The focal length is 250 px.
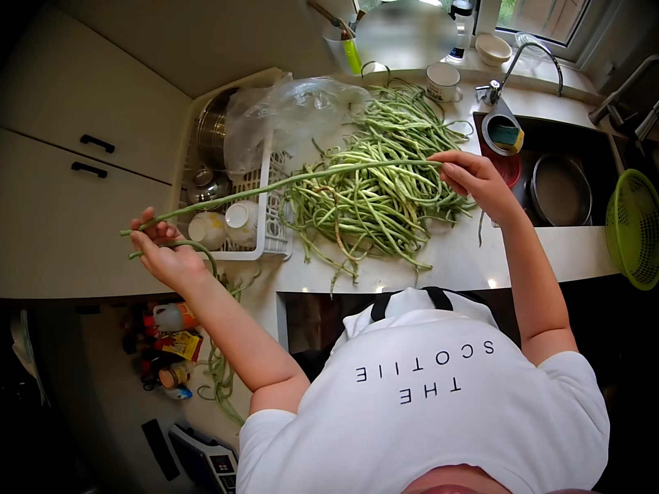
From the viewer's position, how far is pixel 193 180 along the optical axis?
0.62 metres

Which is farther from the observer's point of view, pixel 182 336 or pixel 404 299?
pixel 182 336

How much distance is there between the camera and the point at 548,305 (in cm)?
26.1

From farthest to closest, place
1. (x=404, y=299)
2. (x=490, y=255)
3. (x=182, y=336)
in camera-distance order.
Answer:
(x=182, y=336) > (x=490, y=255) > (x=404, y=299)

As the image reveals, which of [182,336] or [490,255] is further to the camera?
[182,336]

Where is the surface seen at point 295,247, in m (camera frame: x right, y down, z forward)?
(-0.089, 0.001, 0.655)

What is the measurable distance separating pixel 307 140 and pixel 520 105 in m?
0.65

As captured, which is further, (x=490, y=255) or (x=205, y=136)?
(x=205, y=136)

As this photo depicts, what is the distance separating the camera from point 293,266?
2.148ft

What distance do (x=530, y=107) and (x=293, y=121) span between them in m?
0.68

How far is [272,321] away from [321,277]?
191 millimetres

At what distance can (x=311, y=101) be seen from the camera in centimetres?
46.4

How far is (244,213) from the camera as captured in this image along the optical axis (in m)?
0.56

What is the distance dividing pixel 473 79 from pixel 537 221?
52.1cm

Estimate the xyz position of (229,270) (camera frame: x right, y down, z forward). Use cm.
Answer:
(-30.1, 7.1, 71.6)

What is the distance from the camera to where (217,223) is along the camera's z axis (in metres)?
0.64

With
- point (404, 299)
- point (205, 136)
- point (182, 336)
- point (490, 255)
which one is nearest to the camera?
point (404, 299)

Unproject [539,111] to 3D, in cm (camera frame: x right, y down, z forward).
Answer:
(61.7, -40.6, 46.9)

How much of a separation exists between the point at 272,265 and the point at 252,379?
36.4cm

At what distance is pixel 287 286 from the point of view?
65.5cm

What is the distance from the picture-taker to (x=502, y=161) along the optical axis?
0.67 meters

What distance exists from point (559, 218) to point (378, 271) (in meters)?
0.62

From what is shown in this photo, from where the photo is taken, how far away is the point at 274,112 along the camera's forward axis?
47.3 cm
